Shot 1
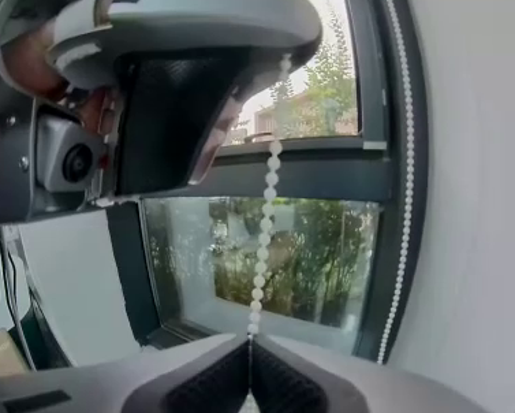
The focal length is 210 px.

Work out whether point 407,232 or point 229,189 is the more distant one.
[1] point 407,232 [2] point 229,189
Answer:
2
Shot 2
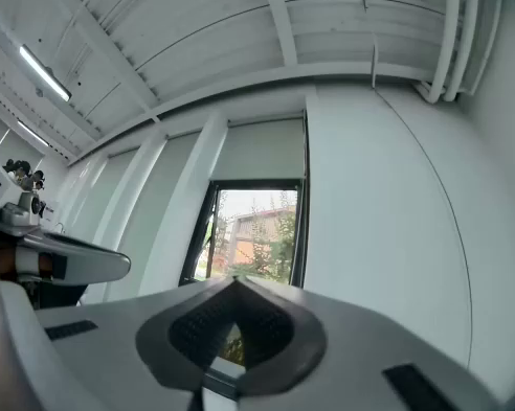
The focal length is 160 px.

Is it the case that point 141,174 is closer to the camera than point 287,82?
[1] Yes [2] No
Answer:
2
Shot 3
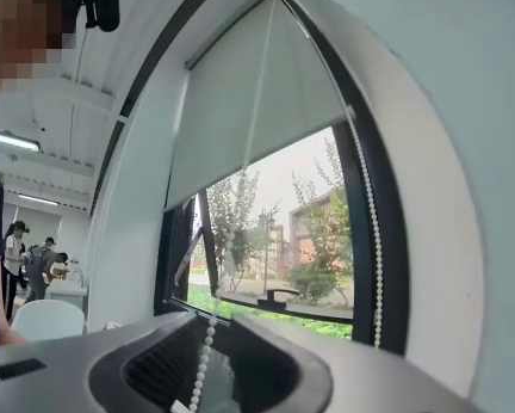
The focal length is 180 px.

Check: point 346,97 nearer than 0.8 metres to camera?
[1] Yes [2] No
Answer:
1
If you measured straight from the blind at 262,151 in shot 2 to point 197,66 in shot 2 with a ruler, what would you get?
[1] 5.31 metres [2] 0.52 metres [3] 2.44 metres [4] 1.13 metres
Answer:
4
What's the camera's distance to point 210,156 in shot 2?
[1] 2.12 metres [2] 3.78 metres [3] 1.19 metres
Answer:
3
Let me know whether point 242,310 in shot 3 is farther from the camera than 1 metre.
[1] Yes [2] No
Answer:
2
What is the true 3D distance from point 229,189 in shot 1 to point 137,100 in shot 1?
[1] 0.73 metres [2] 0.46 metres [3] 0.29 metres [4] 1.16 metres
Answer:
3
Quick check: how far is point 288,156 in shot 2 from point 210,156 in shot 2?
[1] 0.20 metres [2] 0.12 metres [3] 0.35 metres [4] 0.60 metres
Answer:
4
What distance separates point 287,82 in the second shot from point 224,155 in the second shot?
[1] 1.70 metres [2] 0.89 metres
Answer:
2
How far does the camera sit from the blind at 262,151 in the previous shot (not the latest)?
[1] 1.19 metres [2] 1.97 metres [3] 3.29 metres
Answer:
1
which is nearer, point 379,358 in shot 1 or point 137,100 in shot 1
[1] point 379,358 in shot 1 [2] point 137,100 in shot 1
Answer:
2
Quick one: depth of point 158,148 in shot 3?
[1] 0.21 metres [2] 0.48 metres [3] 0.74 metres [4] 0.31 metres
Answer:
3
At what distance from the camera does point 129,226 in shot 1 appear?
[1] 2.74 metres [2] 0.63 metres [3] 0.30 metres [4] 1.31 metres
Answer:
2
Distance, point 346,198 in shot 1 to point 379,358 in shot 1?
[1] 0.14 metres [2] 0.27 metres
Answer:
2
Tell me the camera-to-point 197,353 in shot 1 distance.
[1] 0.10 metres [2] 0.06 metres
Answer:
2
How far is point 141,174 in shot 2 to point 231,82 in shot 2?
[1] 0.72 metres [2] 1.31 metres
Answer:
2
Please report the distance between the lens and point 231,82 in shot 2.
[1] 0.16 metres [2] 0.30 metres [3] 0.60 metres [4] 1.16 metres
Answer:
4
